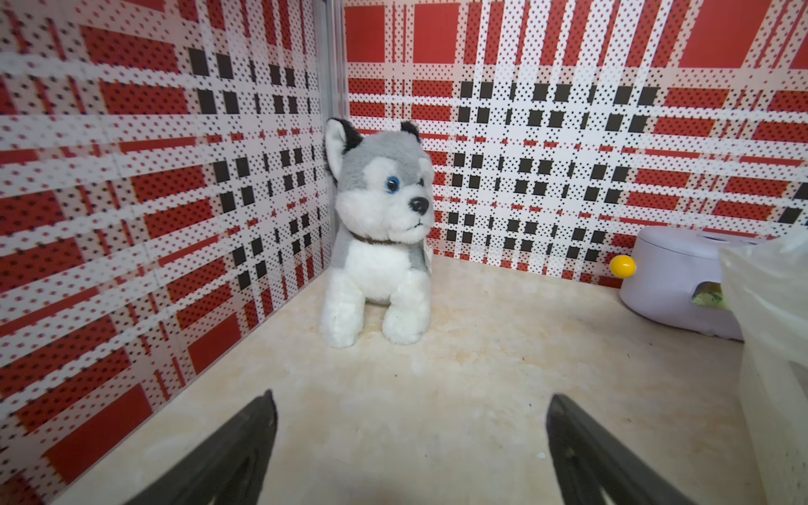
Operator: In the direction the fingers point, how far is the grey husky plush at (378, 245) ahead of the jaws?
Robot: Around 202 millimetres
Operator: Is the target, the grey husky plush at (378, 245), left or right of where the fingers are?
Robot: Left
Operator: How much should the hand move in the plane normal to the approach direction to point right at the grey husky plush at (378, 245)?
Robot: Left 30 millimetres, down 41 millimetres
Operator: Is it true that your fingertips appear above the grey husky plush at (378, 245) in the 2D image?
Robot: No
